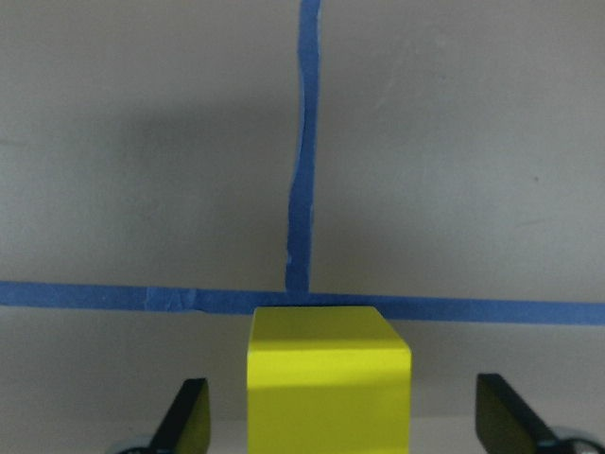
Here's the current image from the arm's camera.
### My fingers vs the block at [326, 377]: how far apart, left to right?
left 0.2 in

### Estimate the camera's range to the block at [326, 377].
5.3 in

